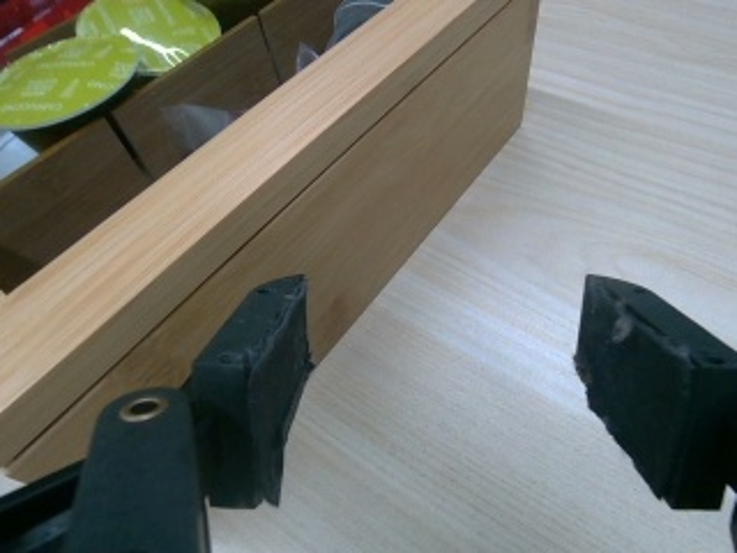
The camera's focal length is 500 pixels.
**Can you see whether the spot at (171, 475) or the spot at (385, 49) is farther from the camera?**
The spot at (385, 49), it's more distant.

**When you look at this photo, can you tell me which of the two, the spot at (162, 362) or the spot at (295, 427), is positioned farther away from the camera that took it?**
That's the spot at (295, 427).

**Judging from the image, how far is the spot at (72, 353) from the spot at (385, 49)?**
About 11.5 centimetres apart.

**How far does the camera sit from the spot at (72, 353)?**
Estimated at 10.0 centimetres.

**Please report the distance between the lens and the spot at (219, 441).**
Its depth is about 7.2 centimetres.

